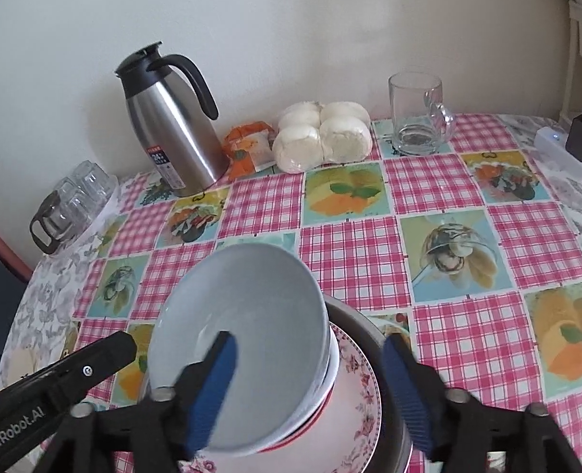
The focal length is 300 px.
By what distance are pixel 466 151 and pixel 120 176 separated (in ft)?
2.648

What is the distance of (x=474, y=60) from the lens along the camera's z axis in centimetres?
41.2

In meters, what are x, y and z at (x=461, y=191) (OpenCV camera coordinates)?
(0.224, -0.063, 0.343)

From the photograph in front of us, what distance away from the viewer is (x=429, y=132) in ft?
1.247

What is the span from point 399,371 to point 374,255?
24.4 cm

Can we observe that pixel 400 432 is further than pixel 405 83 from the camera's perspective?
No

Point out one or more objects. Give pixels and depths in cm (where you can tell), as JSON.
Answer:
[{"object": "pale blue bowl", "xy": [249, 343], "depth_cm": 15.8}, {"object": "desk", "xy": [446, 189], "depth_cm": 35.1}, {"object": "orange packet", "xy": [249, 146], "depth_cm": 47.7}, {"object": "glass mug", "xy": [417, 117]}, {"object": "flowered plate", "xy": [352, 468], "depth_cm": 15.6}, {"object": "metal pan", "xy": [391, 458], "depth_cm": 14.8}]

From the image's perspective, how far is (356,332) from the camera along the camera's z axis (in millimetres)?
218

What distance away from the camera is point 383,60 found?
0.458 m

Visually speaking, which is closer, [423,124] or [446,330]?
[446,330]

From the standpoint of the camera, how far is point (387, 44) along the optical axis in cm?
43.3

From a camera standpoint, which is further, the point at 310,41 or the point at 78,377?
the point at 310,41

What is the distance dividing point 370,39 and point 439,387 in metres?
0.547

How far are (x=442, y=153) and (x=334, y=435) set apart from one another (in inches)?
16.29

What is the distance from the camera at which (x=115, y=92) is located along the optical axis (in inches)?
20.70

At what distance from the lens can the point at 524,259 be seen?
10.17 inches

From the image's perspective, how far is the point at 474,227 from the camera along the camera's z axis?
1.001ft

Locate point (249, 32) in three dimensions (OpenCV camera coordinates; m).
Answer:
(-0.079, -0.371, 0.440)
